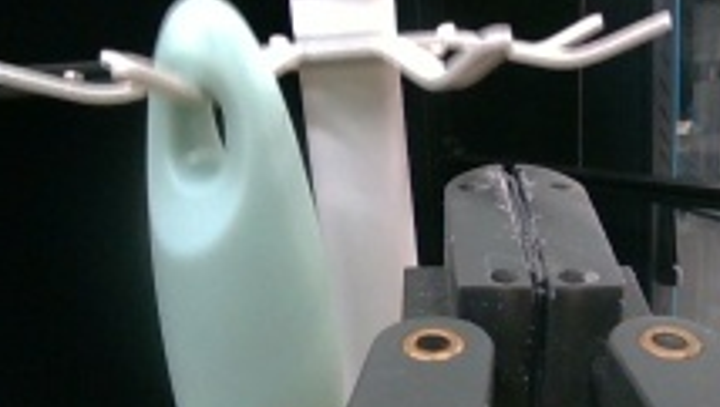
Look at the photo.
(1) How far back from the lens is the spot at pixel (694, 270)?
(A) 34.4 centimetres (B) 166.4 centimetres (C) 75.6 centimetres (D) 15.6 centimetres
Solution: (B)
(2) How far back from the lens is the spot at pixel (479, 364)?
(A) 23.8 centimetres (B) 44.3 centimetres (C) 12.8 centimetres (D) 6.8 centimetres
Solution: (D)
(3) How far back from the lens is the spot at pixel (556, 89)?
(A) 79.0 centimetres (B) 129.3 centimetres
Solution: (B)
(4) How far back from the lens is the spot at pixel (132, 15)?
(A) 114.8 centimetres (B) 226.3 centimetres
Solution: (A)
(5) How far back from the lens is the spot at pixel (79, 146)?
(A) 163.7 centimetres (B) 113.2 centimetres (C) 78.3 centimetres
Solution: (B)
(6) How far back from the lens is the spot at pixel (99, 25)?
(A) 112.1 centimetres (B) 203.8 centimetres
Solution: (A)
